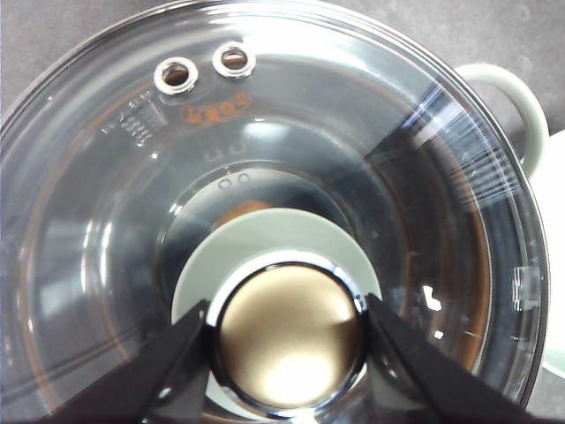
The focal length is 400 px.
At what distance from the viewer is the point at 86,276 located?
0.712 ft

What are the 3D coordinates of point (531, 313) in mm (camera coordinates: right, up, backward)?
(106, -46, -180)

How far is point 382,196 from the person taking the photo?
259 millimetres

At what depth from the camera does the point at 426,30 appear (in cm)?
32.5

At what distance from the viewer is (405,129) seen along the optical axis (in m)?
0.200

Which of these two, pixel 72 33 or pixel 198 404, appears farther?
pixel 72 33

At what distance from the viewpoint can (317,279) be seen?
10.9 centimetres

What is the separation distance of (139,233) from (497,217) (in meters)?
0.199

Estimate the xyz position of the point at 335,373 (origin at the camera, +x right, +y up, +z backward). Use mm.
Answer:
(11, -44, -109)

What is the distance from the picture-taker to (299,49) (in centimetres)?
17.4

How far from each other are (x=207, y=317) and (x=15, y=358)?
10.9 cm

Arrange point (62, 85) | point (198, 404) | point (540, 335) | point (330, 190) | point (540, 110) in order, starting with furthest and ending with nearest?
1. point (330, 190)
2. point (540, 110)
3. point (540, 335)
4. point (62, 85)
5. point (198, 404)

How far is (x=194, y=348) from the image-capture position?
9.9cm

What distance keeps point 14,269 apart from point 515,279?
0.717 ft

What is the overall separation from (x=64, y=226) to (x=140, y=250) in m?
0.064

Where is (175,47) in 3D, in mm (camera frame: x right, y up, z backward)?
(-47, 65, -159)

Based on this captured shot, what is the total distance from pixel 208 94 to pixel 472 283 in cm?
15.9

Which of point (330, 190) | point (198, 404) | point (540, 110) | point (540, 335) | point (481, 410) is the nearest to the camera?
point (481, 410)

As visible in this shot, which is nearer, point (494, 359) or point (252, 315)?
point (252, 315)

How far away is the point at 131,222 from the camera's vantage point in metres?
0.239

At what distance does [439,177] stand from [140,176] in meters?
0.159

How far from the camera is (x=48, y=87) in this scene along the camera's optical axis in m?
0.149

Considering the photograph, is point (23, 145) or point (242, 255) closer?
point (242, 255)
